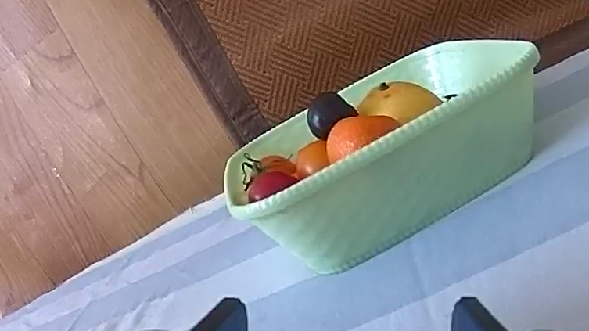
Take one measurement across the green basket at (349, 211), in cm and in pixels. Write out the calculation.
Actual span ≈ 14.8 cm
Edges: (259, 227), (532, 76)
Span in pixels = sqrt((532 - 259)^2 + (227 - 76)^2) = 312 px
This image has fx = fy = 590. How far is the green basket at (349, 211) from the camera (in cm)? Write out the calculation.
Depth = focal length * actual span / span in pixels = 590 * 14.8 / 312 = 28.0 cm
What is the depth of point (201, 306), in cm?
33.0
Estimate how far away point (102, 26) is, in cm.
50.3
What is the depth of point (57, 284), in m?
0.593
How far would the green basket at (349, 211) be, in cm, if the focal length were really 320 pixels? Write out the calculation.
Depth = focal length * actual span / span in pixels = 320 * 14.8 / 312 = 15.2 cm
